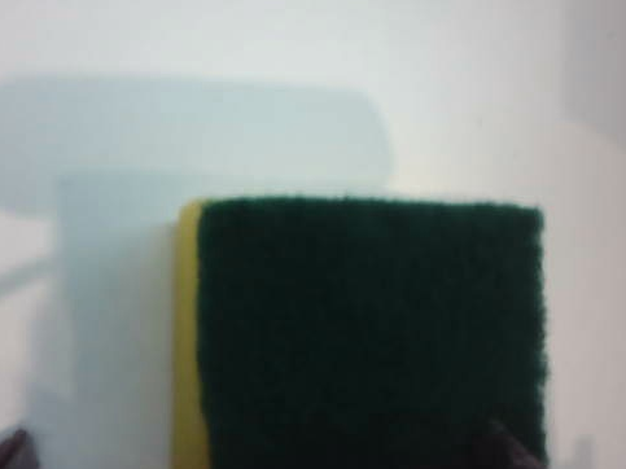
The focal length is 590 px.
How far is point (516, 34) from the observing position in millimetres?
153

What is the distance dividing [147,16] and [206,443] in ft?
0.272

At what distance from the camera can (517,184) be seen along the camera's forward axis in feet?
0.492

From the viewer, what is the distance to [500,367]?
10.7 cm

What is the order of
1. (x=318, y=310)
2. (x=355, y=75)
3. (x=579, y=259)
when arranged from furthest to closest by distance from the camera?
(x=579, y=259), (x=355, y=75), (x=318, y=310)

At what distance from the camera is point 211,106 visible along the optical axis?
0.122 meters

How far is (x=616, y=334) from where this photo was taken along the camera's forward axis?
0.521ft

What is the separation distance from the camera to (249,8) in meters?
0.126

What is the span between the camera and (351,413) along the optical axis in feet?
0.309

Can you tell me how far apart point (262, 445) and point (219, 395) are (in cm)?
1.0

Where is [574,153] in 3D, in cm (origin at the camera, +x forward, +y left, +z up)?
(15.8, -7.0, 2.2)

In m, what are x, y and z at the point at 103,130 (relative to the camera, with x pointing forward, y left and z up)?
(0.114, 0.041, 0.020)

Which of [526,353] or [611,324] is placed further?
[611,324]

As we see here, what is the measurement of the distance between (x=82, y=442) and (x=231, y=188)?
0.055 metres

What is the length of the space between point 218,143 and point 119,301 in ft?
0.122

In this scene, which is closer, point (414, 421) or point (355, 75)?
point (414, 421)

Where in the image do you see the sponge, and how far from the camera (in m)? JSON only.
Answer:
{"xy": [371, 347], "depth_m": 0.096}

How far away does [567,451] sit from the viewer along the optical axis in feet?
0.493
